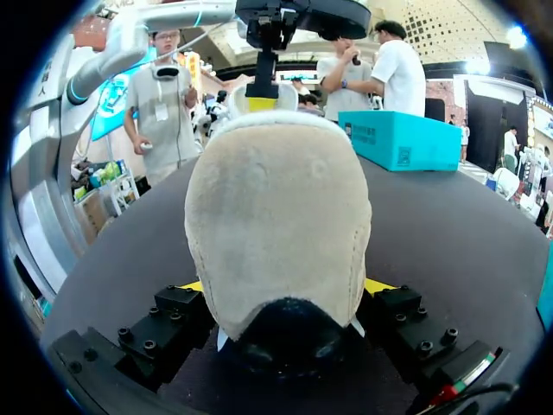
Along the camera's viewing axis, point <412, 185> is 29.1cm out.
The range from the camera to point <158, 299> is 6.2cm.
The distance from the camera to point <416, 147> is 33.5cm.
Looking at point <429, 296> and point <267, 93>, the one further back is point <267, 93>.
